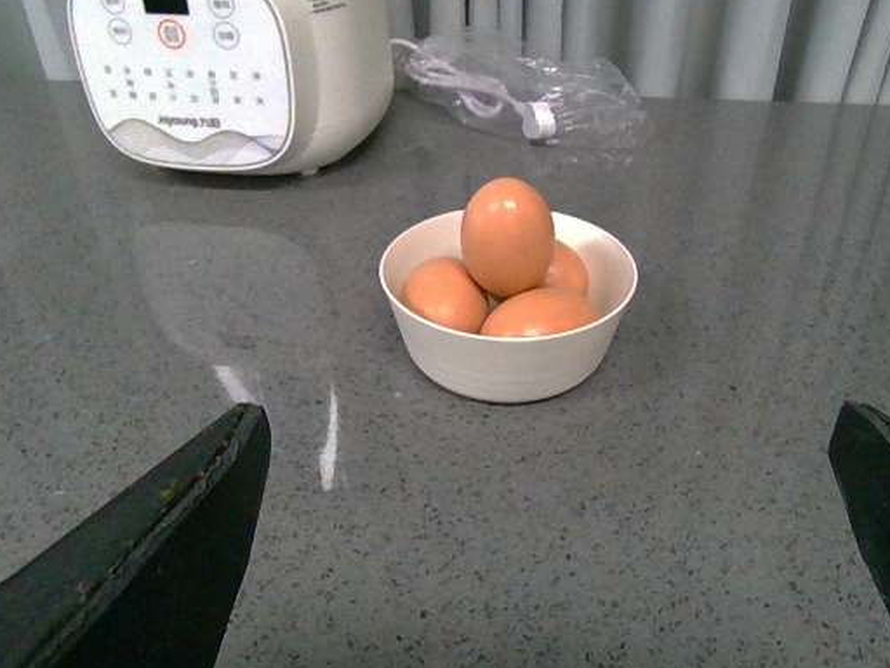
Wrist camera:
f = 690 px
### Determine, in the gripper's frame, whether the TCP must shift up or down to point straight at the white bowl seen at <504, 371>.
Down

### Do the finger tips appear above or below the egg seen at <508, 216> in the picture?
Below

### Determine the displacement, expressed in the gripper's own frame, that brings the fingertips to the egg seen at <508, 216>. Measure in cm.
Right: 0.3 centimeters; down: 6.2 centimeters; forward: 19.6 centimeters

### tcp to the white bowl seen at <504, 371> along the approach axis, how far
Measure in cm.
About 15.5 centimeters

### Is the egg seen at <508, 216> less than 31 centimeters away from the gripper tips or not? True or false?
True

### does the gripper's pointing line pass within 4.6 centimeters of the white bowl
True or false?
False

